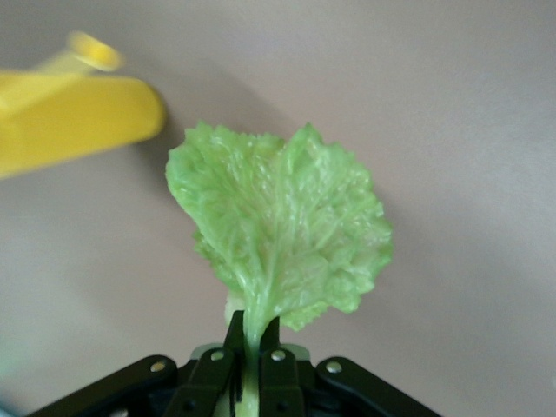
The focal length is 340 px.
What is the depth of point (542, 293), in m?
0.250
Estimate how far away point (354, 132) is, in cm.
23.3
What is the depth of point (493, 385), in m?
0.284
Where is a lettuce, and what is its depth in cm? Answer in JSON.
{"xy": [294, 232], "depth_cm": 12.9}
